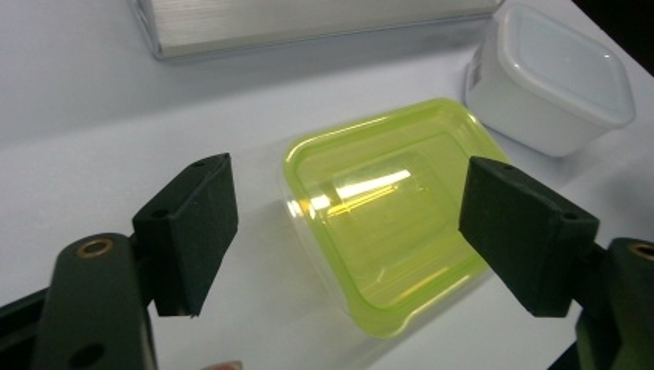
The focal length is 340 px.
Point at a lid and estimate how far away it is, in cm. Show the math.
Position in the image: (554, 60)
Opposite edges: (499, 33), (631, 101)
Span in the image = sqrt((631 - 499)**2 + (101 - 33)**2) = 148 px
True span ~ 12.7 cm
Depth = focal length * true span / span in the image = 340 * 12.7 / 148 = 29.2 cm
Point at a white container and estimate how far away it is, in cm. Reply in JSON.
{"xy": [548, 91], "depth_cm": 25.9}
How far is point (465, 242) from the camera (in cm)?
19.7
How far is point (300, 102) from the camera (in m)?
0.268
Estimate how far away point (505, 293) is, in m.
0.240
